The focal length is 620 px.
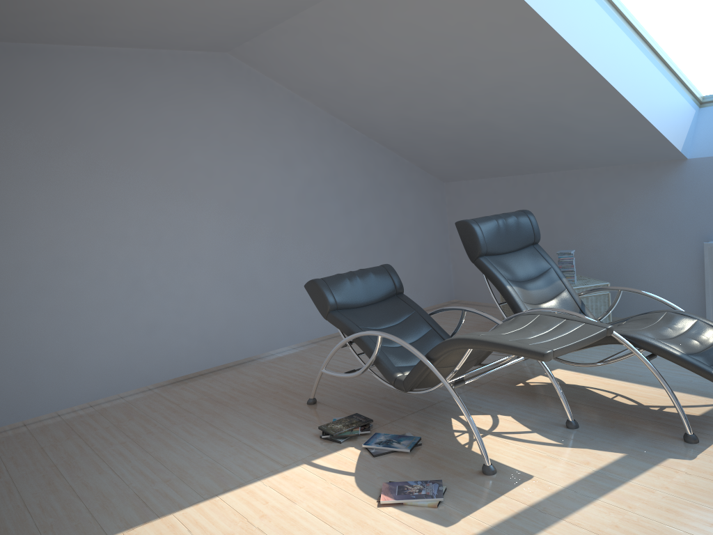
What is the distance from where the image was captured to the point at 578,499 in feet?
9.61

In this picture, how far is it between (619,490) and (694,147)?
3504 millimetres

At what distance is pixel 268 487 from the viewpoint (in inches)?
133

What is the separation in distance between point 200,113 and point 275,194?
3.44ft

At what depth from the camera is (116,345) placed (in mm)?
5268

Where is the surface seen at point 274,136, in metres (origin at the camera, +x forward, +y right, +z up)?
(6.12, -0.81, 1.30)

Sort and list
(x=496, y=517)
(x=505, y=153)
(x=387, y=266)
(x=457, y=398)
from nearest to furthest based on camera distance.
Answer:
(x=496, y=517) < (x=457, y=398) < (x=387, y=266) < (x=505, y=153)

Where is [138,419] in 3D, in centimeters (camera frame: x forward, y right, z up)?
(471, -166, -116)

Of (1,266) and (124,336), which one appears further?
(124,336)

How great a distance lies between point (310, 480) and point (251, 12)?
3.35 metres

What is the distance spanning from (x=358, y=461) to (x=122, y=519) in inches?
50.9

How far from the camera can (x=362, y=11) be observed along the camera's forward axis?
4500 millimetres

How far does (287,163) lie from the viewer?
6.22m

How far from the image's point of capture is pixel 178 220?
5556 millimetres

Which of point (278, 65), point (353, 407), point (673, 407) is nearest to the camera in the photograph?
point (673, 407)

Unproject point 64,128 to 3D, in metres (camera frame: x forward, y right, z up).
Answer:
(4.96, -2.34, 1.11)

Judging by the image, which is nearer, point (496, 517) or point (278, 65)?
point (496, 517)

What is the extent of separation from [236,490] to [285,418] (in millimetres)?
1035

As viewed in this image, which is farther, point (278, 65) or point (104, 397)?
point (278, 65)

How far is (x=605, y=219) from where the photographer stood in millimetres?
5962

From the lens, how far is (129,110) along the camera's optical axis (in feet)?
17.2

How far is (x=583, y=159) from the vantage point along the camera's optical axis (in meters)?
5.85

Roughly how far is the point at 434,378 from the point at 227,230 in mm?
2850
